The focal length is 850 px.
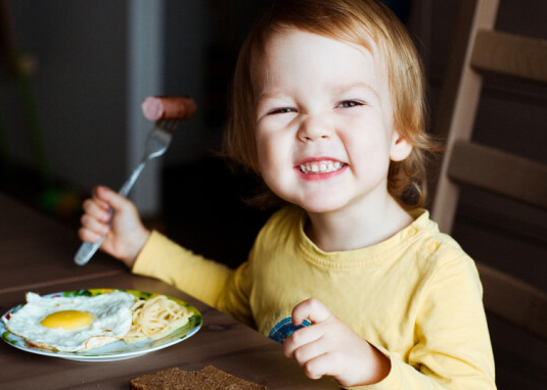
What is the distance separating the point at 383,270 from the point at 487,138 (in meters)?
1.16

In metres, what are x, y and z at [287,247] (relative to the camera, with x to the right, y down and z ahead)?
(0.02, 0.07, 1.17)

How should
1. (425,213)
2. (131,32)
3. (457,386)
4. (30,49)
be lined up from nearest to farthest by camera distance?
(457,386) → (425,213) → (131,32) → (30,49)

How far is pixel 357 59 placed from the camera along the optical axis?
39.3 inches

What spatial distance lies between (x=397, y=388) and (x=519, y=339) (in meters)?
1.31

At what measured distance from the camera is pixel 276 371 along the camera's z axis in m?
0.83

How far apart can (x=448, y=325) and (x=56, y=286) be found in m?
0.50

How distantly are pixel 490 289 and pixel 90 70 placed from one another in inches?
125

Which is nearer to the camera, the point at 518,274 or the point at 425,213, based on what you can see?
the point at 425,213

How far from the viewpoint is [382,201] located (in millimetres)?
1097

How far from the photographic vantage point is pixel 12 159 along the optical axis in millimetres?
4802

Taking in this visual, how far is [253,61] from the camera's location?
106 cm

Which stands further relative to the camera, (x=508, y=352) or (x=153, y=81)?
(x=153, y=81)

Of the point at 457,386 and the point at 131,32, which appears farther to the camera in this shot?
the point at 131,32

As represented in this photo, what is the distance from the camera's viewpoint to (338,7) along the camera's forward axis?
101 centimetres

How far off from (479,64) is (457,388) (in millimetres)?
596

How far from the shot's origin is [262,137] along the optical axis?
1.03 m

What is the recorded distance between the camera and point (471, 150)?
1296mm

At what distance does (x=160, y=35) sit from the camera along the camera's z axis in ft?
12.7

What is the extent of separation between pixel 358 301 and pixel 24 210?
0.66 m

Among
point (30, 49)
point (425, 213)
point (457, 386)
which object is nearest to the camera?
point (457, 386)

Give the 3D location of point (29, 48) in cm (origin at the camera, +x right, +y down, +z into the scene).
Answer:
(-132, -79, 459)

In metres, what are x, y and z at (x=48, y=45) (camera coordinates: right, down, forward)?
(-1.17, -0.78, 4.40)
